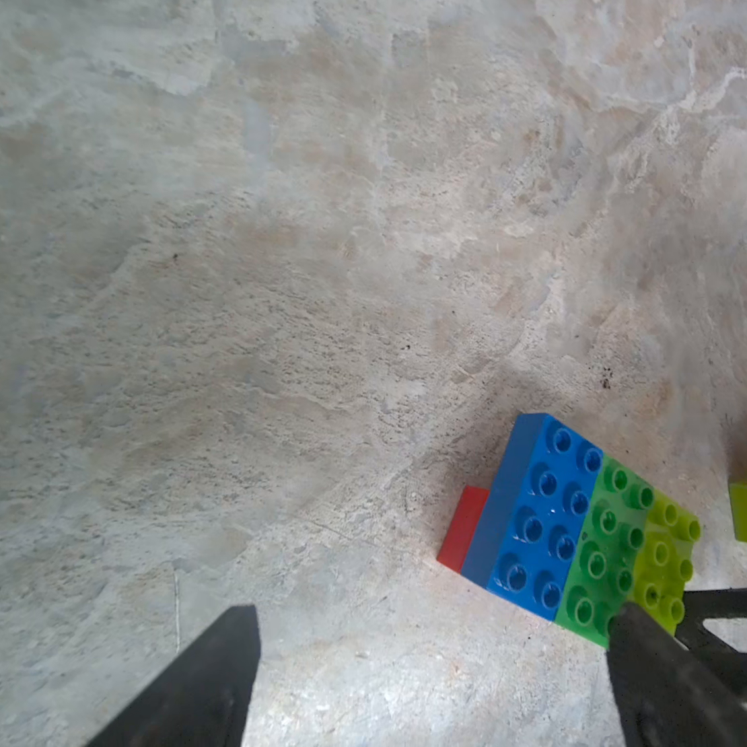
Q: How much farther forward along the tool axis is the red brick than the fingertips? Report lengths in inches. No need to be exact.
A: ~3 inches
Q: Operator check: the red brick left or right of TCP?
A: Right
